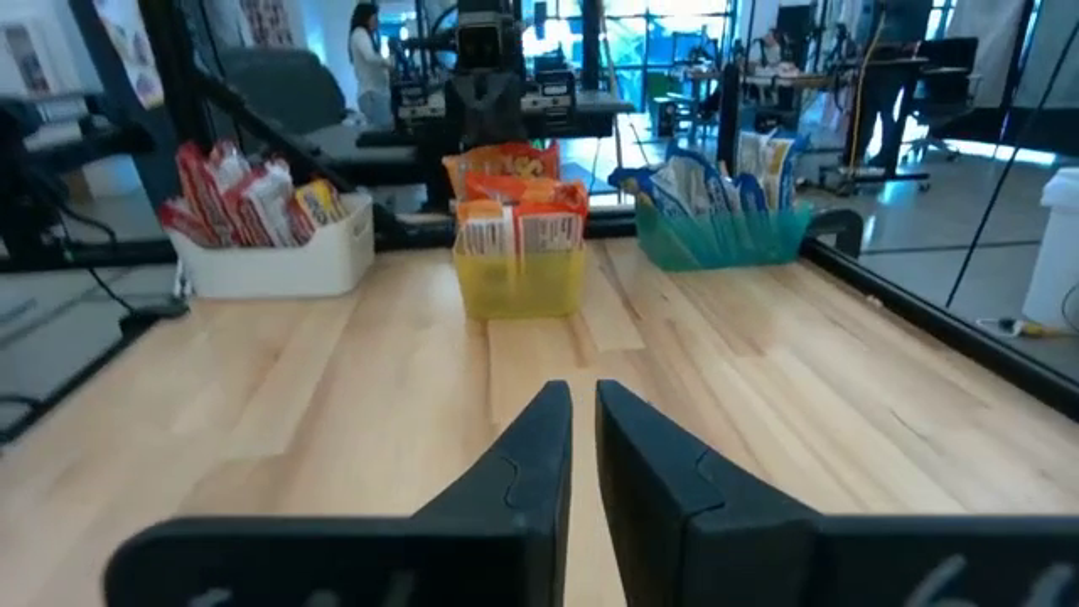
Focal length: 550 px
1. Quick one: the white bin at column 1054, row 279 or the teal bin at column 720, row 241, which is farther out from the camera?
white bin
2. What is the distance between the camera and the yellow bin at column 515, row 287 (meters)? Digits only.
0.513
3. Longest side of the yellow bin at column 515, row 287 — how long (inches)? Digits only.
4.5
